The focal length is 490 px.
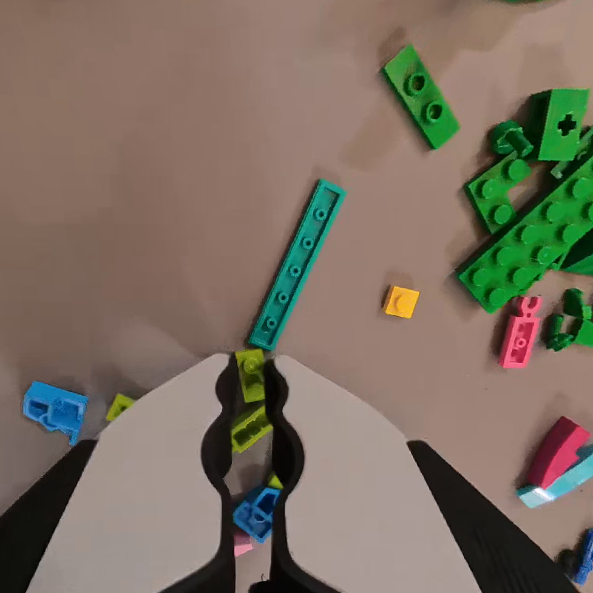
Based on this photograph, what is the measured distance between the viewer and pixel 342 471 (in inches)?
3.31

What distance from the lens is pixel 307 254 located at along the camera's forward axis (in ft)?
0.464

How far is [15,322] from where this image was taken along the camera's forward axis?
130mm

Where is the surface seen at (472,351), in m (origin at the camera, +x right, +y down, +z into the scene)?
(0.055, 0.019, 0.159)

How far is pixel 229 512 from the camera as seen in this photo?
73mm

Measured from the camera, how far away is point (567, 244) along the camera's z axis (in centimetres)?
14.8

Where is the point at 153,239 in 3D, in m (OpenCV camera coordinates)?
(-0.039, -0.014, 0.134)

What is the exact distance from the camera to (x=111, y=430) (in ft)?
0.301

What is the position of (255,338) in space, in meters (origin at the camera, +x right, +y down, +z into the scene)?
(-0.013, 0.014, 0.141)

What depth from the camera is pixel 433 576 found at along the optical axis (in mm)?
65

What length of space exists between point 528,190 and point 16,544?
0.151m

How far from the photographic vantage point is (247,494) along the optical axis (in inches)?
6.11

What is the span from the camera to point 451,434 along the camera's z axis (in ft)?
0.541
